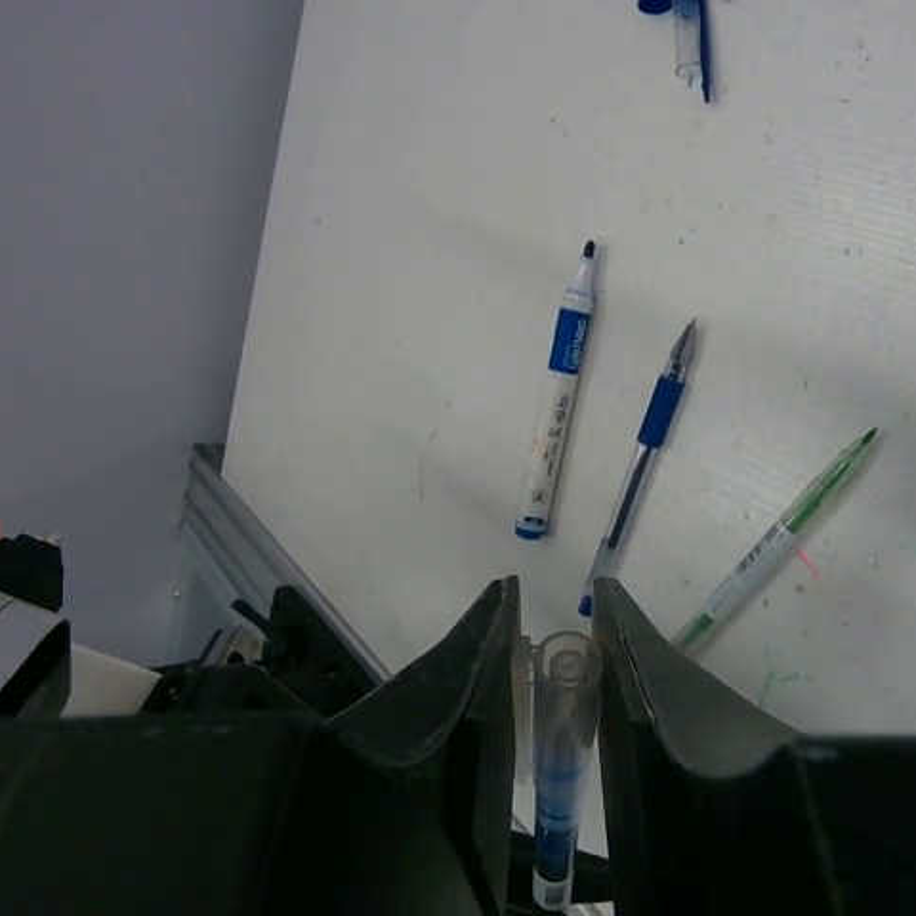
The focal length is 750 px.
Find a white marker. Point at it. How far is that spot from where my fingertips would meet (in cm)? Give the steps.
Where the fingertips would meet: pixel (556, 560), depth: about 14.9 cm
White marker: pixel (562, 386), depth: about 33.7 cm
Ahead = object depth - fingertip depth = 33.7 - 14.9 = 18.8 cm
Right of the fingertips: about 0.1 cm
Down from the fingertips: about -5.5 cm
Total distance = sqrt(ahead^2 + right^2 + down^2) = sqrt(18.8^2 + 0.1^2 + (-5.5)^2) = 19.6 cm
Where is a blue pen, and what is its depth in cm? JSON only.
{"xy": [642, 455], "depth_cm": 31.4}
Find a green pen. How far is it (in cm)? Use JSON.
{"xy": [781, 537], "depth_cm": 27.1}
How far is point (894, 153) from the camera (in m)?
0.245
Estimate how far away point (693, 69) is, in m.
0.292
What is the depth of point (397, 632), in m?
0.451
